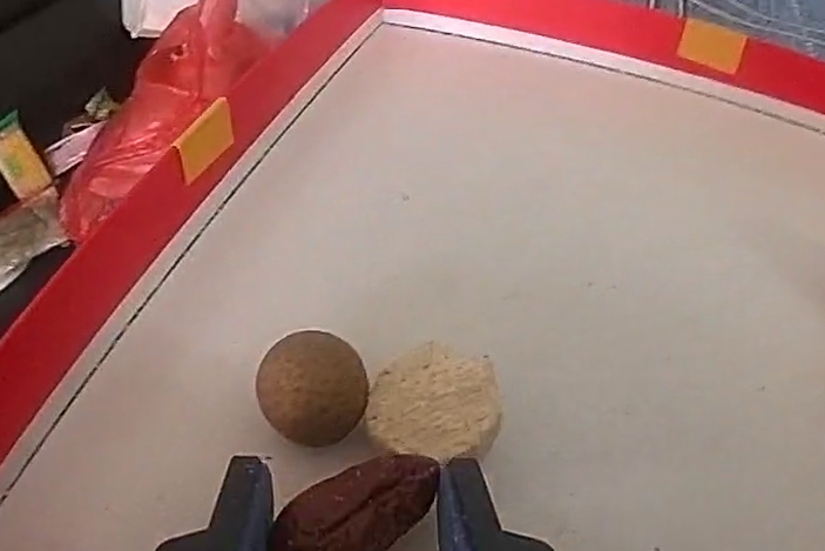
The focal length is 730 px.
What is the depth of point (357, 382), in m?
0.137
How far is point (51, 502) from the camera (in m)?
0.135
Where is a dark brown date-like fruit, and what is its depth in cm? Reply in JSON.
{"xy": [351, 537], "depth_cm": 10.9}
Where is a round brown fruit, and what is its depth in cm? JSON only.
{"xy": [312, 388], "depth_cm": 13.4}
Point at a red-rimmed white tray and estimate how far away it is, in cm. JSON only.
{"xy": [804, 73], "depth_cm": 22.7}
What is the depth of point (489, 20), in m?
0.268
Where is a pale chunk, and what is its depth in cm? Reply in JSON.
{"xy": [435, 402], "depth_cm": 13.1}
